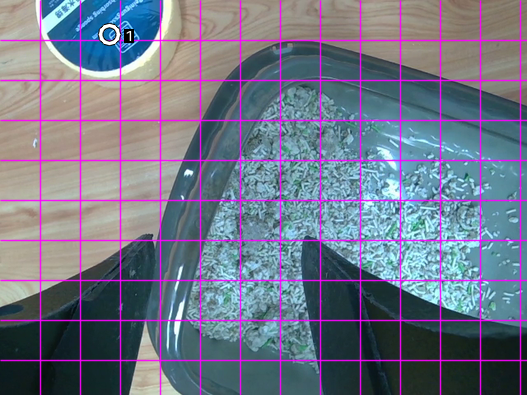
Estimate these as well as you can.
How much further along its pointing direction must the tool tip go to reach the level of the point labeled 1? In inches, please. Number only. 7.2
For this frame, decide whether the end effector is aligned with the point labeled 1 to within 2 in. no
